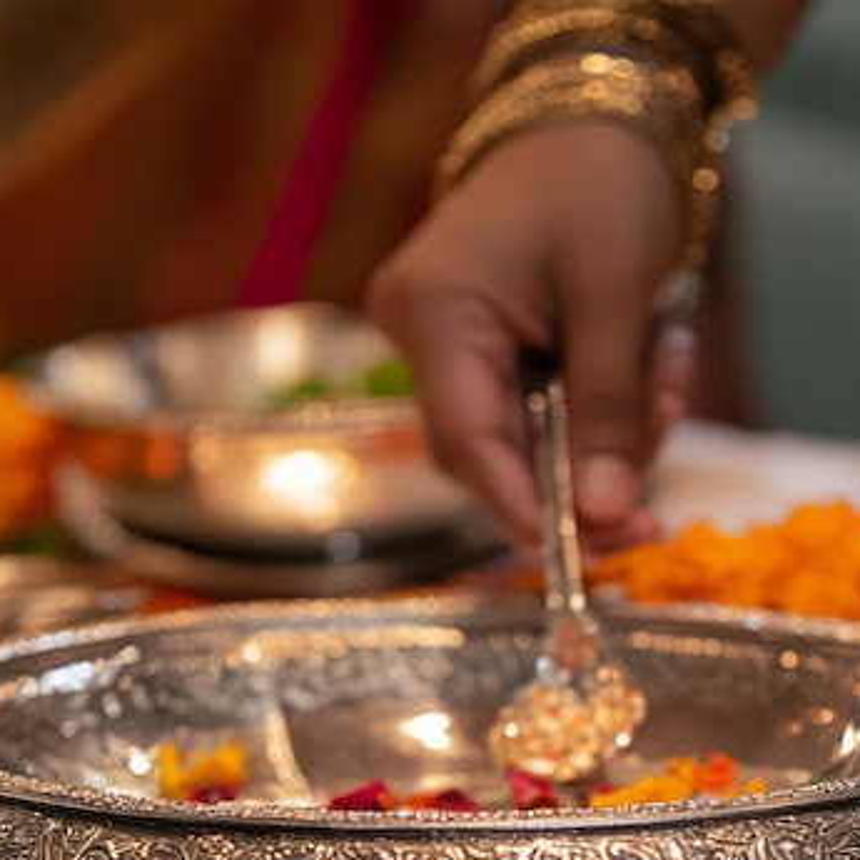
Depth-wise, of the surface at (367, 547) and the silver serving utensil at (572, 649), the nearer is the silver serving utensil at (572, 649).
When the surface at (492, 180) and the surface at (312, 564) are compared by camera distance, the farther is the surface at (312, 564).
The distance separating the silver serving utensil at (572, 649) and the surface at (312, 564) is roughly 0.4 m.
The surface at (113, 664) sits 1.1 m from the camera.
